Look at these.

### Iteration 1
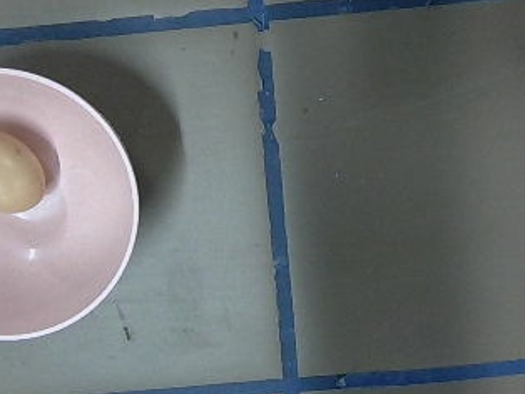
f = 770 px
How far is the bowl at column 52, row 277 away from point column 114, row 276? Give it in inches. I'd say 2.6 inches.
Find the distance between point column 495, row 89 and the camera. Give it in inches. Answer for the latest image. 18.4 inches.
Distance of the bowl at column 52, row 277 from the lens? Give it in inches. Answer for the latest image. Looks like 18.5 inches.

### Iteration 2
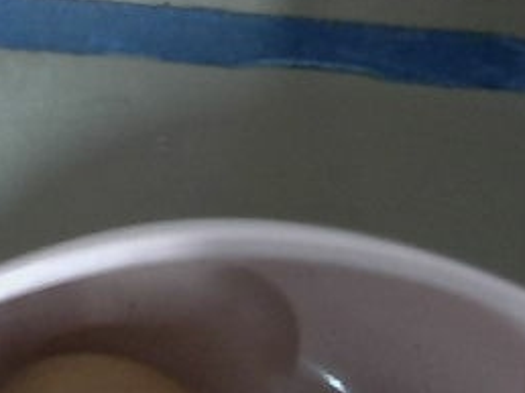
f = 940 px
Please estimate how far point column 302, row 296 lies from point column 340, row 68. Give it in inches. About 1.6 inches apart.
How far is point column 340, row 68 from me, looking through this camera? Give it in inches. Roughly 6.7 inches.
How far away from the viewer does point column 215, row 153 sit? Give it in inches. Around 6.7 inches.
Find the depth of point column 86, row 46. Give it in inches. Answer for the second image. Roughly 6.5 inches.
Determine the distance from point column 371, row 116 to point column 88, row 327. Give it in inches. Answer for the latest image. Just about 2.5 inches.
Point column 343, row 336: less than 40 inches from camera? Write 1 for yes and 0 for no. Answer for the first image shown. 1
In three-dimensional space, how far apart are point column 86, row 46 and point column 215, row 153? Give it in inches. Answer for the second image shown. 1.2 inches or so.
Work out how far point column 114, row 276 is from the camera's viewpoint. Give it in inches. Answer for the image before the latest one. Roughly 16.7 inches.
